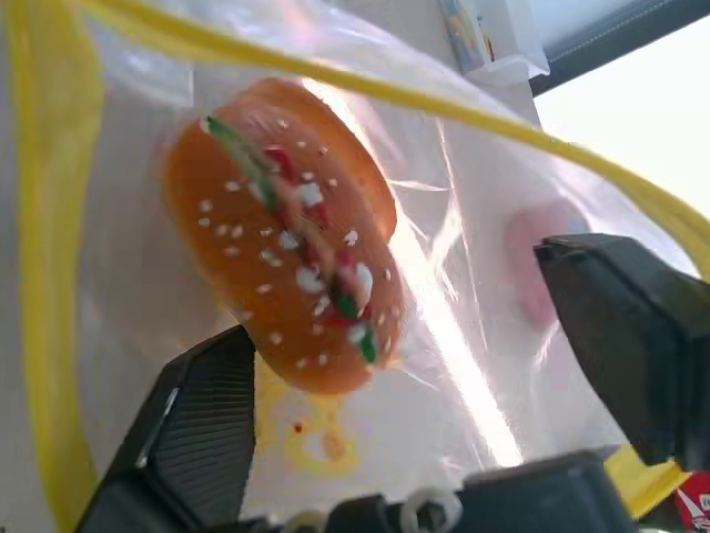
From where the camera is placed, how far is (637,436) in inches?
2.93

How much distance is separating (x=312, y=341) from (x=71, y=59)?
0.359 feet

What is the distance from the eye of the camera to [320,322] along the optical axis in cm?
8.7

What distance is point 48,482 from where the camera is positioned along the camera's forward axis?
114 millimetres

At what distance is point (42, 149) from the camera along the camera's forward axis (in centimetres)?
12.5

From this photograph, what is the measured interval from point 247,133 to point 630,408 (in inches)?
3.43

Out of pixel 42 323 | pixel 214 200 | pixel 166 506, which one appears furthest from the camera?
pixel 42 323

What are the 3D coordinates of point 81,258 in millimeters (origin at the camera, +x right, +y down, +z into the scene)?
(-86, -3, 139)

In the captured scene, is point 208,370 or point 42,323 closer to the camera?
point 208,370

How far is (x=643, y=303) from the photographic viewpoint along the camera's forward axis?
0.218 feet

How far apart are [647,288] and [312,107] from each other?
0.09 metres

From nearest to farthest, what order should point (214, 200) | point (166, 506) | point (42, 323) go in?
point (166, 506) → point (214, 200) → point (42, 323)

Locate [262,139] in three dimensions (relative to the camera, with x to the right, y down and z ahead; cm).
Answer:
(-1.8, -2.6, 9.0)

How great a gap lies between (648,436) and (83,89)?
0.521 feet

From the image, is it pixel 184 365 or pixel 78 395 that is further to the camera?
pixel 78 395

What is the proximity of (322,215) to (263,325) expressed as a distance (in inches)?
0.99

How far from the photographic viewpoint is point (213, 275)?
0.09 m

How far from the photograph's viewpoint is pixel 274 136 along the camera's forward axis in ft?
0.30

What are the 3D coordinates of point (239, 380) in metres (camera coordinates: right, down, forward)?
(-0.024, 0.025, 0.096)

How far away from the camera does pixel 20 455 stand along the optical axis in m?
0.12

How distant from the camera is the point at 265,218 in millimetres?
84

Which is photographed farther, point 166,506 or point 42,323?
point 42,323
